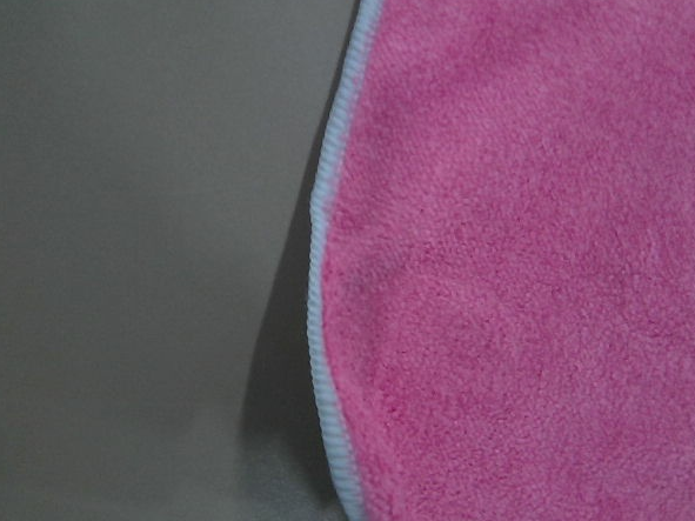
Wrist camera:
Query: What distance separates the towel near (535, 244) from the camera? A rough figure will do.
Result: ~7 in
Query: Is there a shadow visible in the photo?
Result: Yes, there is a dark shadow along the left edge of the cloth.
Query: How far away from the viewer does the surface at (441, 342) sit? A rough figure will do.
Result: ~7 in
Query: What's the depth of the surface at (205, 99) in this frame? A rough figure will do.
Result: ~6 in
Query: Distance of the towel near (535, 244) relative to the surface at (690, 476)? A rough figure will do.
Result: ~4 in
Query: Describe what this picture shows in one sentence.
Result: A fuzzy pink cloth with a pale blue stitched edge covers the right side of the view, beside a plain grey surface.
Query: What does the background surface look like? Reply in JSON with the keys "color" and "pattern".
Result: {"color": "grey", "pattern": "plain"}
